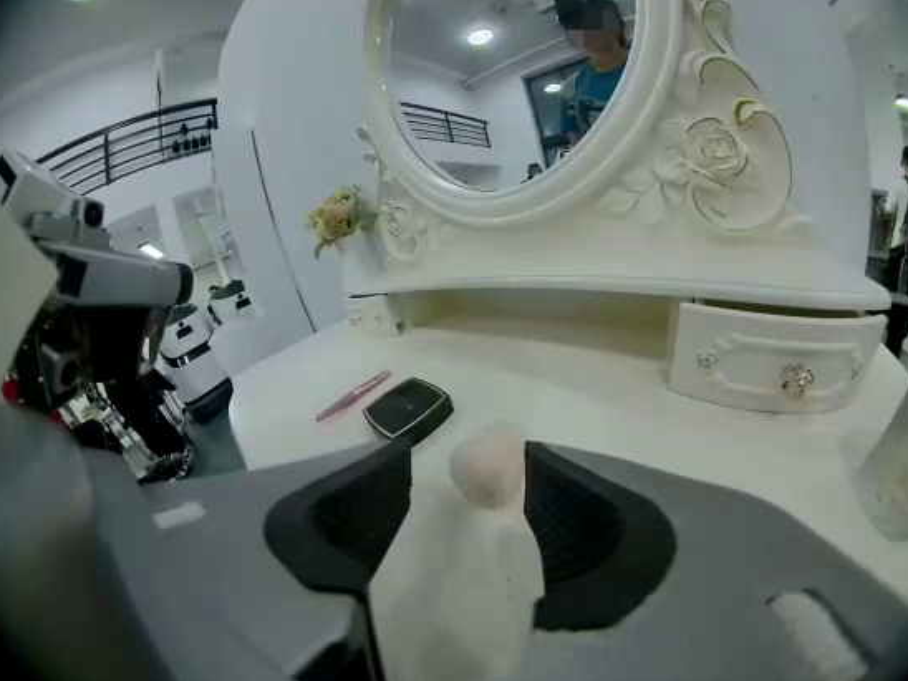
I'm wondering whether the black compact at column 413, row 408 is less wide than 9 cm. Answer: Yes
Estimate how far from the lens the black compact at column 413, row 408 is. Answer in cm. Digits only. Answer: 20.4
